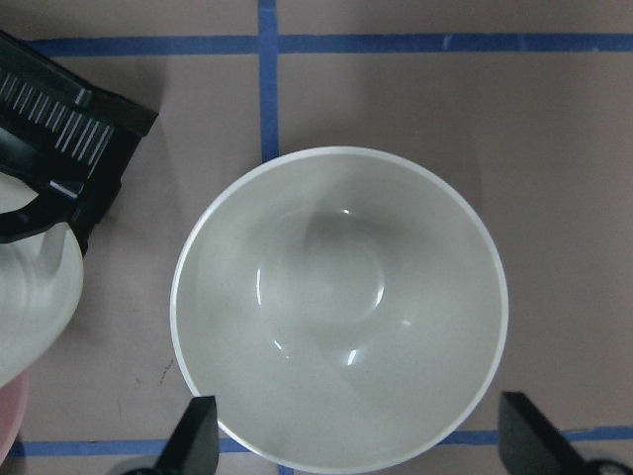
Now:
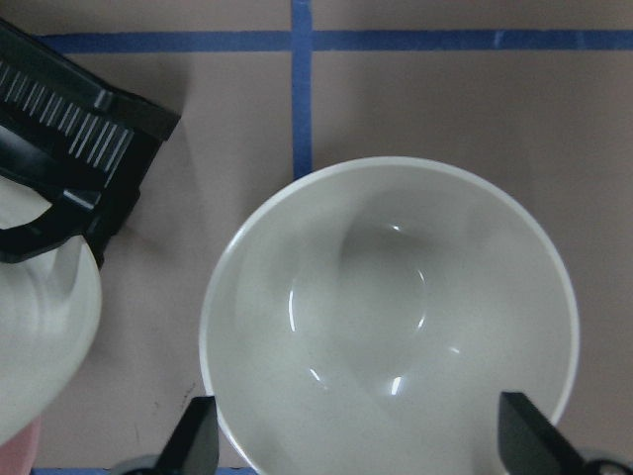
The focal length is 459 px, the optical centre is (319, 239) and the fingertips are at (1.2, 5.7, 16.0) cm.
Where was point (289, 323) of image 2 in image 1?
[257, 301]
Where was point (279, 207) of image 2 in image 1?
[241, 191]
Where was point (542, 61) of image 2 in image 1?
[487, 63]
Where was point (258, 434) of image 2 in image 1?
[229, 403]
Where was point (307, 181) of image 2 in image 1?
[266, 168]
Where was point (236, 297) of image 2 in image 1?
[206, 276]
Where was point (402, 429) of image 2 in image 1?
[360, 397]
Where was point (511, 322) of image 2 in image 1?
[456, 297]
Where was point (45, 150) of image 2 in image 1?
[33, 145]
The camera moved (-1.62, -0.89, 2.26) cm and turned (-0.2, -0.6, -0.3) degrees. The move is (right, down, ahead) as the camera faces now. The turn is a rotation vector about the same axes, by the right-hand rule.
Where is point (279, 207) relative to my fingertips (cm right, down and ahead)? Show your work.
In image 1: (241, 191)
Lens distortion: small
Corrected for the turn = (241, 191) rotated by (0.2, 0.6, 0.3) degrees = (246, 189)
Disparity in x = 246 - 279 = -33 px
Pixels from centre = 246 - 319 = -73 px
Depth = (focal length × move right - pixels from centre × move ahead) / disparity = (459 × (-1.62) - (-73) × 2.26) / (-33) = (-743.58 - (-164.98)) / (-33) = -578.6 / (-33) = 17.5 cm
Right of the camera = (x - centre x) × depth / focal length = (279 - 319) × 17.5 / 459 = -1.5 cm
Down from the camera = (y - centre y) × depth / focal length = (207 - 239) × 17.5 / 459 = -1.2 cm
Offset = (right, down, depth) - fingertips = (-1.5, -1.2, 17.5) - (1.2, 5.7, 16.0) = (-2.7, -6.9, 1.5) cm
Is that point where the fingertips would close? no
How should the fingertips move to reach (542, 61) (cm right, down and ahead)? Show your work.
In image 1: (487, 63)
Lens distortion: small
Corrected for the turn = (487, 63) rotated by (0.2, 0.6, 0.3) degrees = (494, 61)
Disparity in x = 494 - 542 = -48 px
Pixels from centre = 494 - 319 = 175 px
Depth = (focal length × move right - pixels from centre × move ahead) / disparity = (459 × (-1.62) - 175 × 2.26) / (-48) = (-743.58 - 395.5) / (-48) = -1139.08 / (-48) = 23.7 cm
Right of the camera = (x - centre x) × depth / focal length = (542 - 319) × 23.7 / 459 = 11.5 cm
Down from the camera = (y - centre y) × depth / focal length = (61 - 239) × 23.7 / 459 = -9.2 cm
Offset = (right, down, depth) - fingertips = (11.5, -9.2, 23.7) - (1.2, 5.7, 16.0) = (10.3, -14.9, 7.7) cm
Is that point where the fingertips would close? no
